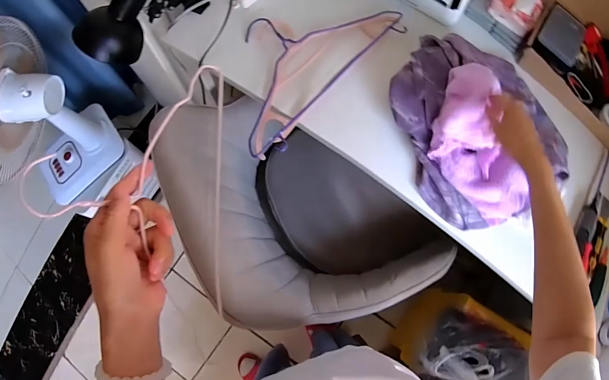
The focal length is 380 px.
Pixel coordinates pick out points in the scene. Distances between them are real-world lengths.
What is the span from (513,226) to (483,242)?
0.201 feet

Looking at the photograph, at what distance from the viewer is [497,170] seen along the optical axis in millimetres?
568

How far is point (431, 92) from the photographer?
1.942 feet

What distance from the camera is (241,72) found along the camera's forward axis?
0.676m

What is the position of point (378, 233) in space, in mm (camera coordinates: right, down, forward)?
(182, 104, 922)

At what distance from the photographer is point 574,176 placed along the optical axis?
2.022ft

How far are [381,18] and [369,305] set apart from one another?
0.574 meters

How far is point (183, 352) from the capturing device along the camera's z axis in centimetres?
130.4

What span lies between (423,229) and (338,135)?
1.399 feet

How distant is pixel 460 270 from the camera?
49.98 inches

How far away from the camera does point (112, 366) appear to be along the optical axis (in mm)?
256

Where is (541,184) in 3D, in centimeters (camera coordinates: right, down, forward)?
(27.0, -1.3, 37.6)

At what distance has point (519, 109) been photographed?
432mm

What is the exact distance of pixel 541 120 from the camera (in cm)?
63.3

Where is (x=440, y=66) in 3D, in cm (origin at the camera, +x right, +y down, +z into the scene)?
(23.2, -21.4, 60.2)
